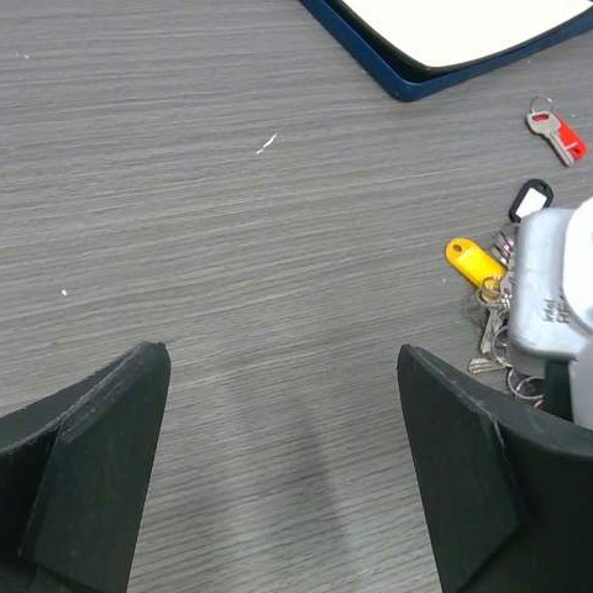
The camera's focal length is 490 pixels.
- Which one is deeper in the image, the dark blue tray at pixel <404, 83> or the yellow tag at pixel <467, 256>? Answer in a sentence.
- In terms of distance to the camera, between the yellow tag at pixel <467, 256> and the dark blue tray at pixel <404, 83> the larger belongs to the dark blue tray.
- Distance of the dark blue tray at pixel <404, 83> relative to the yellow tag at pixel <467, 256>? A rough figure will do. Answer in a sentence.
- As the crow flies, the yellow tag at pixel <467, 256> to the dark blue tray at pixel <404, 83> is 6 inches.
